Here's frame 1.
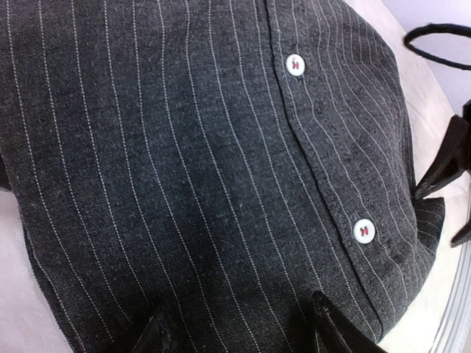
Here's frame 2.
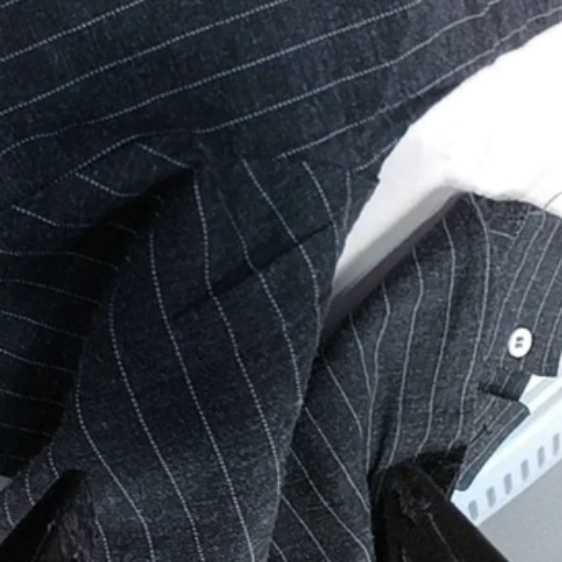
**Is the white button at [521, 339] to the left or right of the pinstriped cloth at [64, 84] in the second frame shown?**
right

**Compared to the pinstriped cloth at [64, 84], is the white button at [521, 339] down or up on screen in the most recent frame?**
down

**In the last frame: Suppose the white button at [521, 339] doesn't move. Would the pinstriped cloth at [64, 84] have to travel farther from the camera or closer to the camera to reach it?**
farther

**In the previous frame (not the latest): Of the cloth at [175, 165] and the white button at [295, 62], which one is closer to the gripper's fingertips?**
cloth

